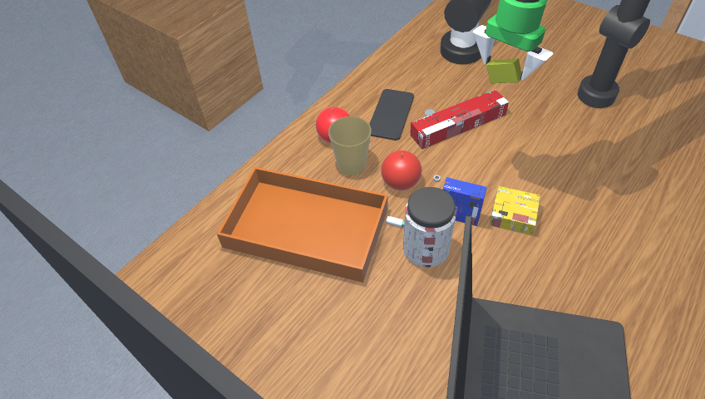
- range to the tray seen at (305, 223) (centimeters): 101.0
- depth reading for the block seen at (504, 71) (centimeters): 84.7
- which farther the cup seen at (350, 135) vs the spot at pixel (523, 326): cup seen at (350, 135)
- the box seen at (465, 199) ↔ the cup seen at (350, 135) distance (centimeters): 27.8
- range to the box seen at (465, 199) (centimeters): 94.5
